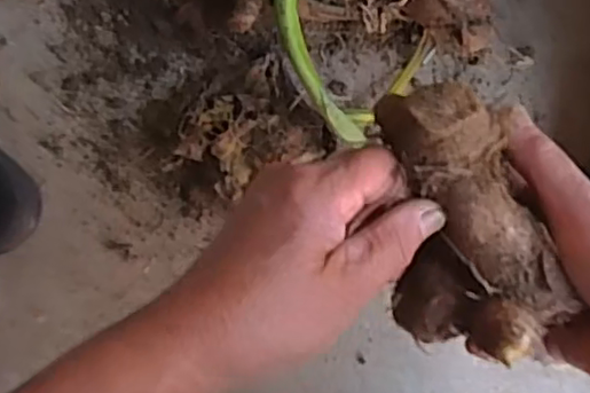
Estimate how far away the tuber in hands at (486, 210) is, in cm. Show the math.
Edges: (395, 94), (508, 366)
True span: about 11.8 cm
Span in pixels = sqrt((508 - 395)^2 + (366 - 94)^2) = 295 px
Focal length: about 700 px
Depth = focal length * true span / span in pixels = 700 * 11.8 / 295 = 28.0 cm
